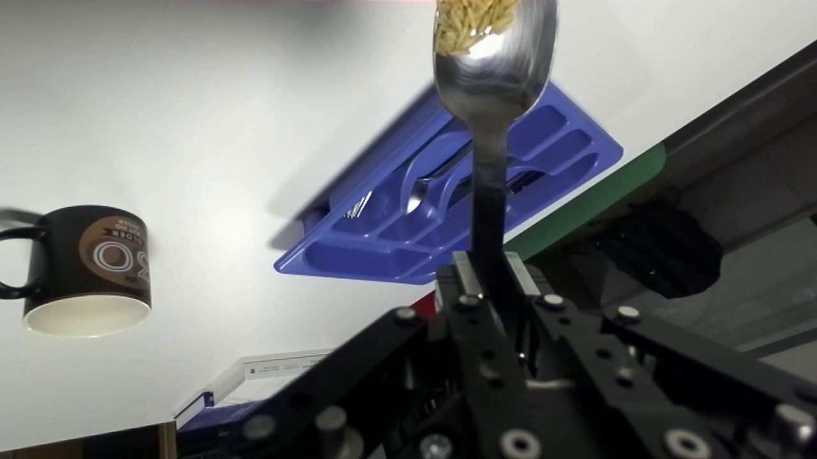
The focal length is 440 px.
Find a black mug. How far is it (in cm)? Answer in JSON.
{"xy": [89, 255], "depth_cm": 35.9}
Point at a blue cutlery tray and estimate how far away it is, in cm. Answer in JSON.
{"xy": [364, 262], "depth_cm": 59.1}
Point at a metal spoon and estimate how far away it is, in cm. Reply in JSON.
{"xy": [489, 95], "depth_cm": 15.6}
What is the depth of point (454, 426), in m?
0.082
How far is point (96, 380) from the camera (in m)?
0.729
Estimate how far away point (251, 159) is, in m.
0.396
